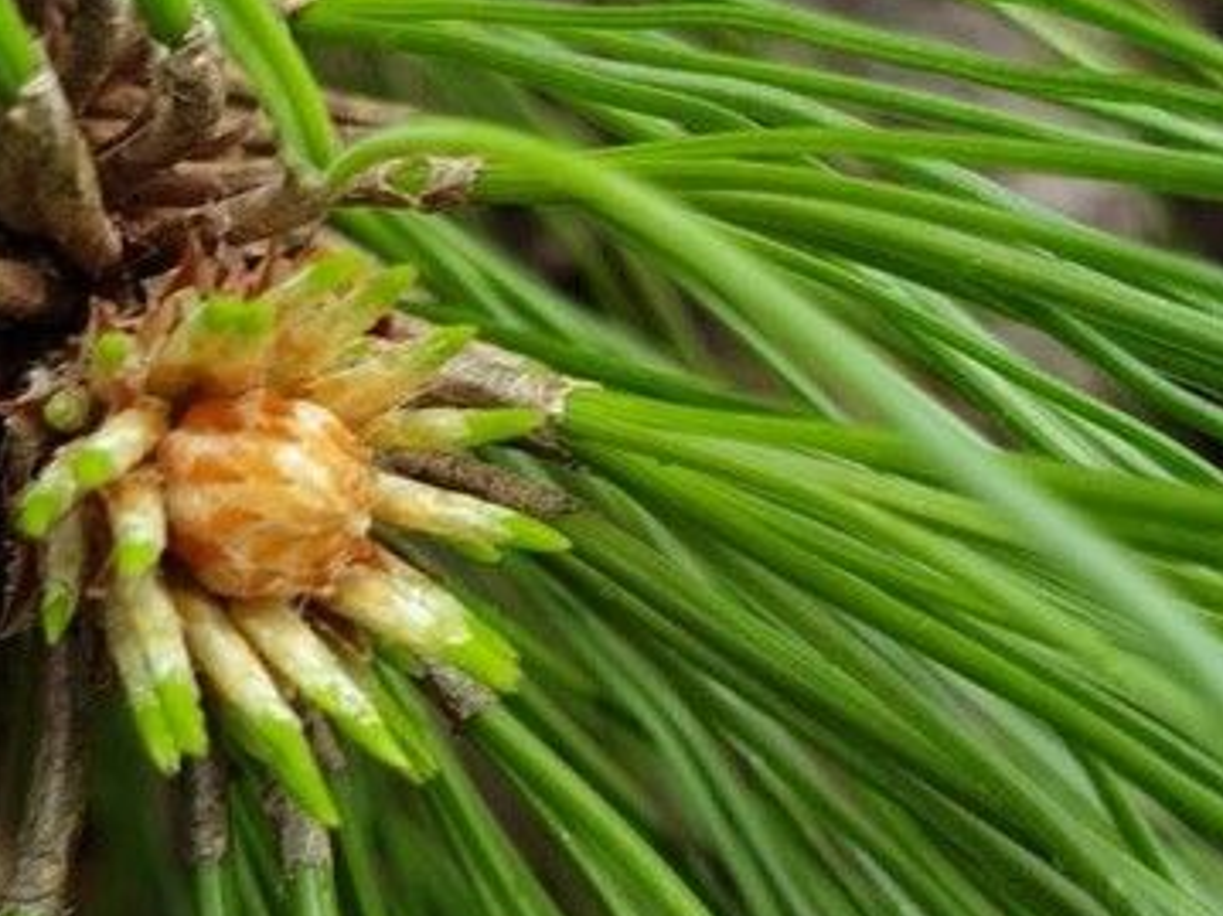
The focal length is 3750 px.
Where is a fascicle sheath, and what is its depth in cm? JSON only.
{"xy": [253, 703], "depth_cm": 18.7}
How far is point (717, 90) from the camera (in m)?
0.208
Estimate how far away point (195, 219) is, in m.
0.206
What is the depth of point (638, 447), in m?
0.195
